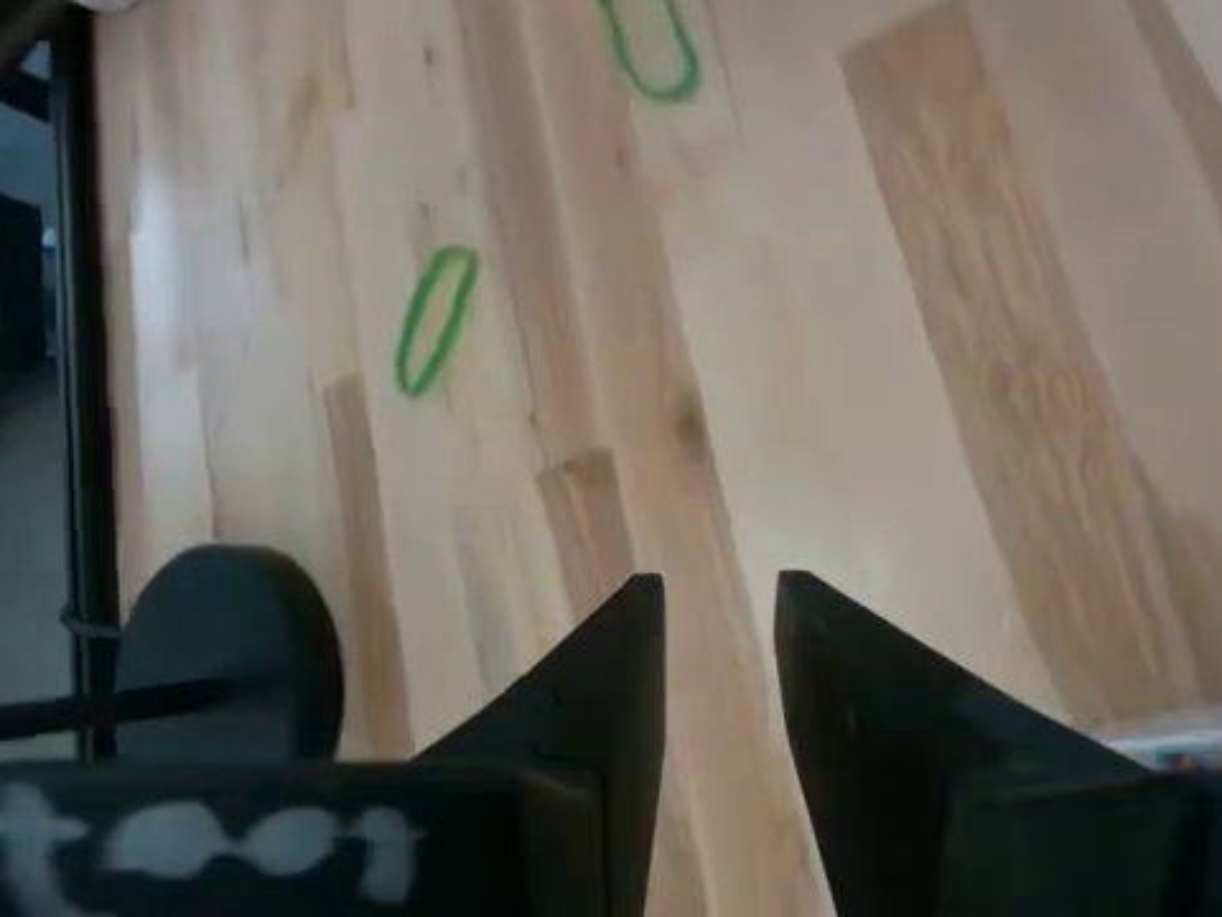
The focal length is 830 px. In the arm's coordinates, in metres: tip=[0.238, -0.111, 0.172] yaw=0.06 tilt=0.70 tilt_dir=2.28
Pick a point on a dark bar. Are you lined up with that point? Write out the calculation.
Dark bar: pixel (16, 722)
Going straight down, the gripper lands at: (943, 620)
Error right in the image: about -0.355 m
Error up in the image: about -0.042 m
Image right, in the arm's axes = (cos(yaw), sin(yaw)) = (cos(0.06), sin(0.06)) = (0.998, 0.060)
Image up, in the arm's axes = (-sin(yaw), cos(yaw)) = (-0.060, 0.998)
Move = error right * image right + error up * image up = -0.355 * (0.998, 0.060) + (-0.042) * (-0.060, 0.998) = (-0.352, -0.063) m
Target = tip + move = (0.238, -0.111) + (-0.352, -0.063) = (-0.114, -0.174) m
Distance to move = sqrt((-0.352)^2 + (-0.063)^2) = 0.358 m
Lined up (within 0.02 m)? 0.358 >= 0.02, so no
